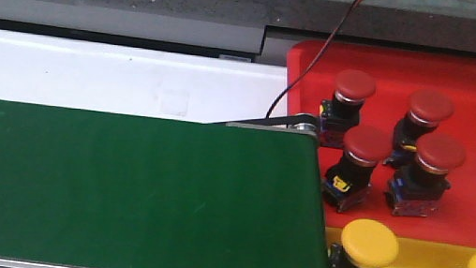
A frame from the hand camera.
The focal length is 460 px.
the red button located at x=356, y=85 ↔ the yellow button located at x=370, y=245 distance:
170mm
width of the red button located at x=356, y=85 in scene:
35mm
